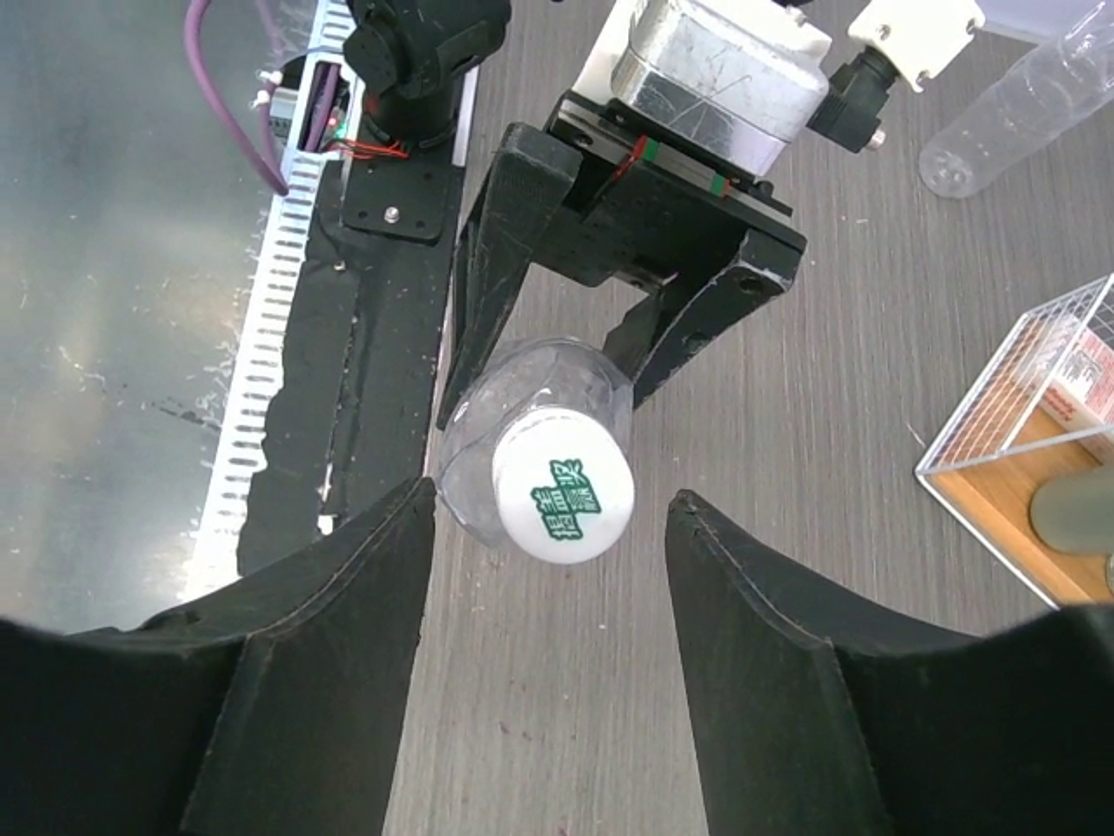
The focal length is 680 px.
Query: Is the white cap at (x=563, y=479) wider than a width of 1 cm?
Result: Yes
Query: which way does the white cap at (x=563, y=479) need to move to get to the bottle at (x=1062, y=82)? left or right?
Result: right
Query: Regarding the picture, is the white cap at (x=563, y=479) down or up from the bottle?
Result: down
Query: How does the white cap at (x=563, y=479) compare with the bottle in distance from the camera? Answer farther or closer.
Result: closer
